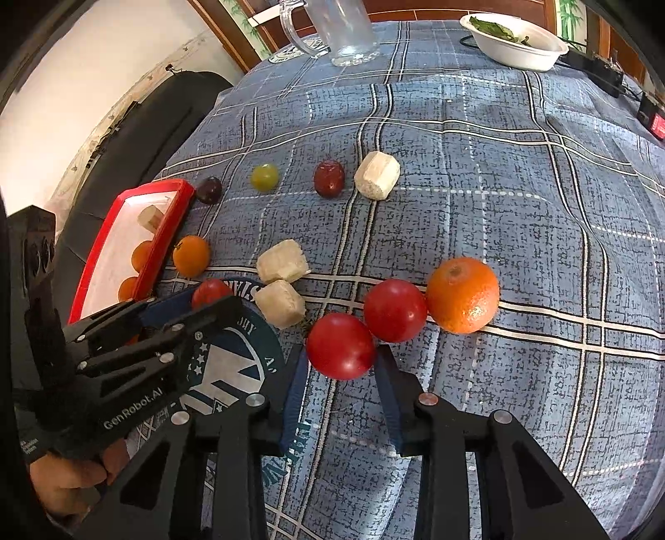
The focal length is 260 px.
Query: Going straight to the small red tomato seen at (340, 345) from the orange seen at (462, 289), does the wrist move toward the image's right or left side?
Result: Left.
Query: Would the small red tomato seen at (340, 345) need a longer hook than the green grape seen at (264, 179) to pull it in to the camera?
Result: No.
Query: In the camera image, which one lacks the other on its left side: the small red tomato seen at (340, 345) or the orange seen at (462, 289)?
Result: The small red tomato.
Query: If a photographer sorted just the orange seen at (462, 289) and the green grape seen at (264, 179) into near and far layers, would the orange seen at (462, 289) go in the foreground or the background?
Result: The foreground.
Query: Suppose a haze effect is added that grows stronger toward the top of the picture; which of the small red tomato seen at (340, 345) or the green grape seen at (264, 179) looks hazier?
Result: The green grape.
